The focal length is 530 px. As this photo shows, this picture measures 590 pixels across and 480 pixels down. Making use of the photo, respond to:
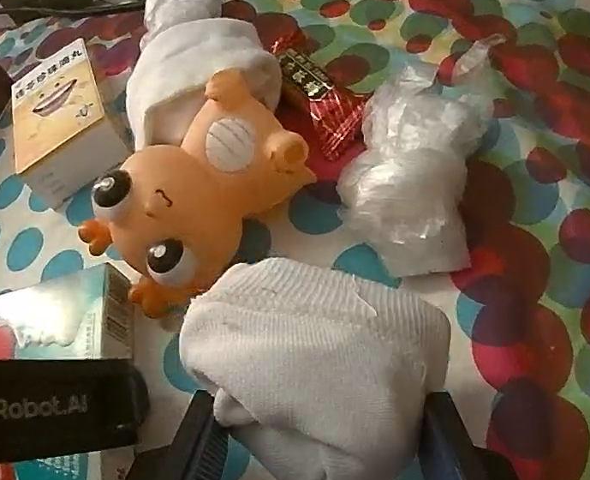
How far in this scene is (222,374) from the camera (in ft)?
0.345

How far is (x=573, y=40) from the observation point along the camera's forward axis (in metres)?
0.201

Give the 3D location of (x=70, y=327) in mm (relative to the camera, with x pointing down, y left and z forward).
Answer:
(29, 78, 167)

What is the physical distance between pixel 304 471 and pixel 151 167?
0.105 metres

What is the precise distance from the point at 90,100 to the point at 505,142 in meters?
0.180

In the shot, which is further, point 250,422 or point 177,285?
point 177,285

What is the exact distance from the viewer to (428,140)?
16.3cm

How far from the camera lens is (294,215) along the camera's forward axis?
0.190 m

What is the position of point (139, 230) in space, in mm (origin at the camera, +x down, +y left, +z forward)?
(-3, 49, 160)

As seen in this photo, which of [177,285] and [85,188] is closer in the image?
[177,285]

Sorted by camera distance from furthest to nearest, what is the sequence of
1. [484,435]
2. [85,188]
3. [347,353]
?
[85,188] > [484,435] > [347,353]

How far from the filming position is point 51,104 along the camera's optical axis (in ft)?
0.766

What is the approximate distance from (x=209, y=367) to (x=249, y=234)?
8.9 centimetres

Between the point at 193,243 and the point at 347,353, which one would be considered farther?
the point at 193,243

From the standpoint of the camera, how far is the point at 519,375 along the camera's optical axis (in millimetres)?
139

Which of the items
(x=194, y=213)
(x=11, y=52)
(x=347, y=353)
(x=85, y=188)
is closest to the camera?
(x=347, y=353)

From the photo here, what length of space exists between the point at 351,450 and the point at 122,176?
0.110m

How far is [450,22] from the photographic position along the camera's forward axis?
224 mm

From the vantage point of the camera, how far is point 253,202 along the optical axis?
17.5 cm

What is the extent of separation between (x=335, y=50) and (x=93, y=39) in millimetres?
172

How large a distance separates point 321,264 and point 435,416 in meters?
0.083

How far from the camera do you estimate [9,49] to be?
34.3 centimetres

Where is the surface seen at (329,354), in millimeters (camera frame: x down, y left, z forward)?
(23, -7, 103)
